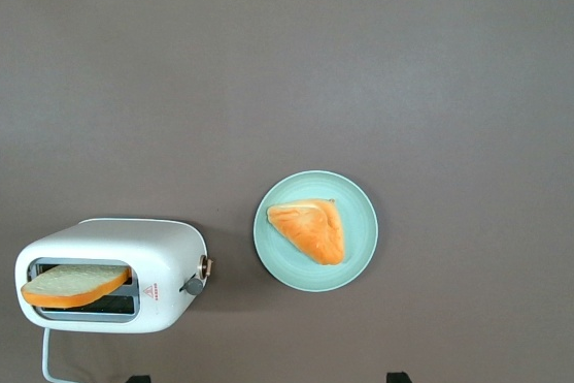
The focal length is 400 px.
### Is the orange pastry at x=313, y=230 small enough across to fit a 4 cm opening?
no

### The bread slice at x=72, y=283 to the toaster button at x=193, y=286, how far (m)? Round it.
0.15 m

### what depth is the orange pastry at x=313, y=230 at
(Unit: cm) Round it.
61 cm

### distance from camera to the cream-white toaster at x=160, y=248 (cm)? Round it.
53 cm

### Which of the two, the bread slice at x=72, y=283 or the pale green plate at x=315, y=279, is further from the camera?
the pale green plate

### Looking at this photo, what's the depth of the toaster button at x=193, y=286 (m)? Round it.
0.54 m

